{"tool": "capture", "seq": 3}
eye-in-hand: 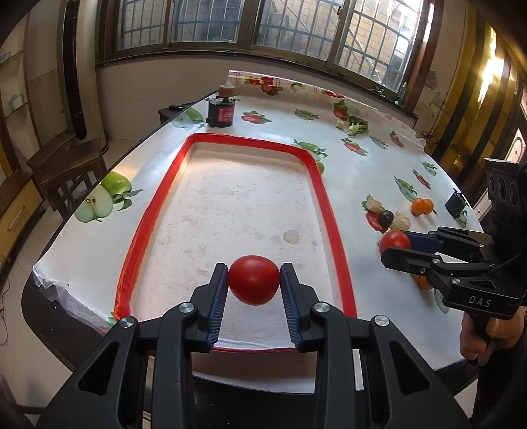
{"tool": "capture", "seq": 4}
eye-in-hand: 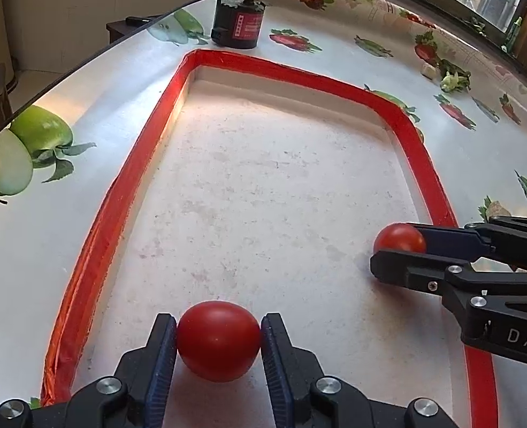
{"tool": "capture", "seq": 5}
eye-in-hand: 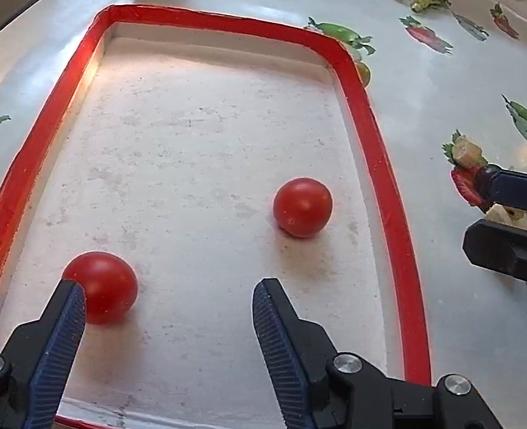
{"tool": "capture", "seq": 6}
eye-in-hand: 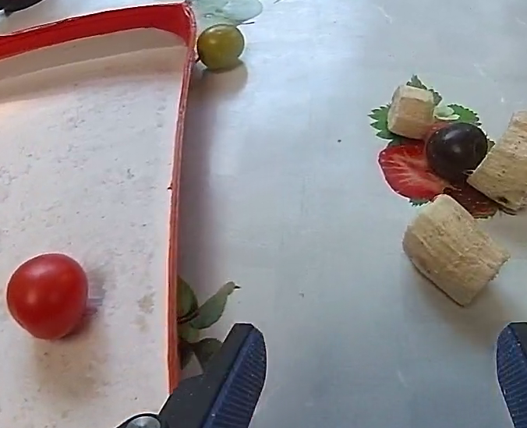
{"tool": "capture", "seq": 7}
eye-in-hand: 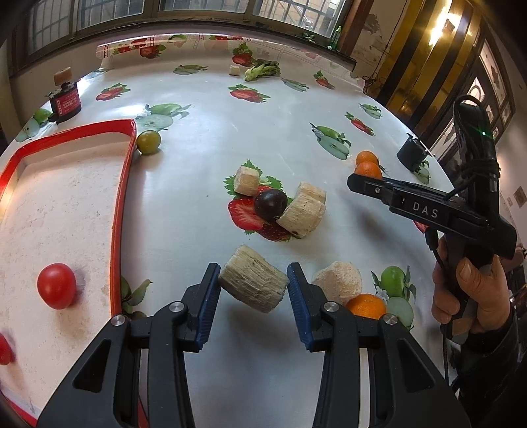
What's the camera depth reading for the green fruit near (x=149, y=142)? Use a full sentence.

The green fruit near (x=149, y=142) sits 18.0 centimeters from the camera.

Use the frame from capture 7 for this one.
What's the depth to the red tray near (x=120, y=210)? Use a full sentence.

Seen from the camera, the red tray near (x=120, y=210) lies at a depth of 13.1 centimeters.

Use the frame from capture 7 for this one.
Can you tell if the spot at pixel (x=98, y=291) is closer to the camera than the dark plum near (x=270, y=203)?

Yes

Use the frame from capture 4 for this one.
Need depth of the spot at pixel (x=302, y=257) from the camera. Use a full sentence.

The spot at pixel (x=302, y=257) sits 18.0 centimeters from the camera.

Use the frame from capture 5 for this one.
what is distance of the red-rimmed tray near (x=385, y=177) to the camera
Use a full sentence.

The red-rimmed tray near (x=385, y=177) sits 23.4 centimeters from the camera.

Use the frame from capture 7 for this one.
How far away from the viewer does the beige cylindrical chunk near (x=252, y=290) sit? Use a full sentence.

From where the picture was taken, the beige cylindrical chunk near (x=252, y=290) is about 10.4 centimeters away.

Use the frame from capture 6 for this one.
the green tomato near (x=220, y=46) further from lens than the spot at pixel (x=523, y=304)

Yes

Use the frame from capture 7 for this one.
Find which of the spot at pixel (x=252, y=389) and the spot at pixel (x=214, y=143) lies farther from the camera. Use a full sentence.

Of the two, the spot at pixel (x=252, y=389) and the spot at pixel (x=214, y=143), the farther is the spot at pixel (x=214, y=143).

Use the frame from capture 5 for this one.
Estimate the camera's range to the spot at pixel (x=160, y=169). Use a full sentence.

The z-distance from the camera to the spot at pixel (x=160, y=169) is 22.1 centimeters.

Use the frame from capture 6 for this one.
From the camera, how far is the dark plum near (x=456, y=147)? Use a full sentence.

From where the picture was taken, the dark plum near (x=456, y=147) is about 19.4 centimeters away.

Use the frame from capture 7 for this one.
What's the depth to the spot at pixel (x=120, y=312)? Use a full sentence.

From where the picture was taken, the spot at pixel (x=120, y=312) is about 9.7 centimeters away.

